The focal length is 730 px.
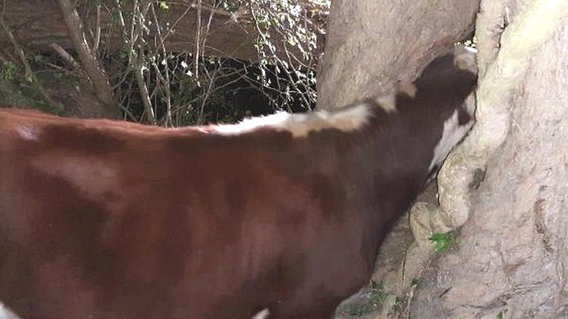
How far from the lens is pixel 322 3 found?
4.32 metres

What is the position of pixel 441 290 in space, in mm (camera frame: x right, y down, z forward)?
(652, 544, 3041)

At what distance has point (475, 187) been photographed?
9.22ft

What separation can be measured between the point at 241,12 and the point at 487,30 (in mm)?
1812

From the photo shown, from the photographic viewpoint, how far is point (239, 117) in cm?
507

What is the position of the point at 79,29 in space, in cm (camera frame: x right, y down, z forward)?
(-103, -65, 364)

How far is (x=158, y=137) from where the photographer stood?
2281 millimetres

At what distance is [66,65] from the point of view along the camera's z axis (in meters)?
3.90

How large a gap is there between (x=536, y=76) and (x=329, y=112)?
29.9 inches

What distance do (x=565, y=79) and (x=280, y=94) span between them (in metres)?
2.37

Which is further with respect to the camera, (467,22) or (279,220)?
(467,22)

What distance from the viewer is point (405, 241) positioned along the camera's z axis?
3208 millimetres

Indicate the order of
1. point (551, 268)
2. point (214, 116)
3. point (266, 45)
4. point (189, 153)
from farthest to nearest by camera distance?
point (214, 116), point (266, 45), point (551, 268), point (189, 153)

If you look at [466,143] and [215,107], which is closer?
[466,143]

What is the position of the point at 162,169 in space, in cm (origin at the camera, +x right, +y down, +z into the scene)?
(-37, 3, 222)

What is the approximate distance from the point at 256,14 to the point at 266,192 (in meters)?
1.98

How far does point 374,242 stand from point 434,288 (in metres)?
0.63

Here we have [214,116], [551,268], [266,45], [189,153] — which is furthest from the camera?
[214,116]

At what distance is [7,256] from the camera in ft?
6.85

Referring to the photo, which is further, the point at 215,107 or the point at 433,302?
the point at 215,107

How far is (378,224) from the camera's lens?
257cm

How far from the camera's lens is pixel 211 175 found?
2.28 m

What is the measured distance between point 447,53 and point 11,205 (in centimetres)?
173
